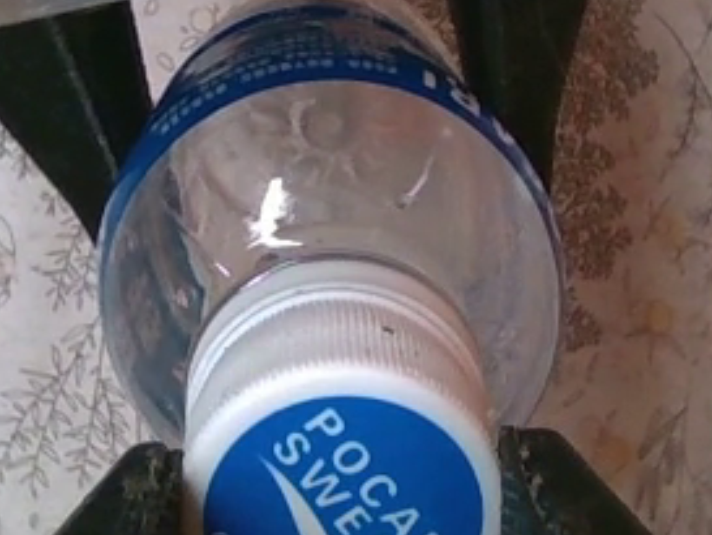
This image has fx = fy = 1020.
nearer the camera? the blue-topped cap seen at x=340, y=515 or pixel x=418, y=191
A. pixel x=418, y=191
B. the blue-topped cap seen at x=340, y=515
B
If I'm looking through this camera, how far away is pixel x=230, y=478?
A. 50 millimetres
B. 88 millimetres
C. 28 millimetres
B
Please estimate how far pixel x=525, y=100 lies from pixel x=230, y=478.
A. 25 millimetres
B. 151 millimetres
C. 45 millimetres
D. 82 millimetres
D
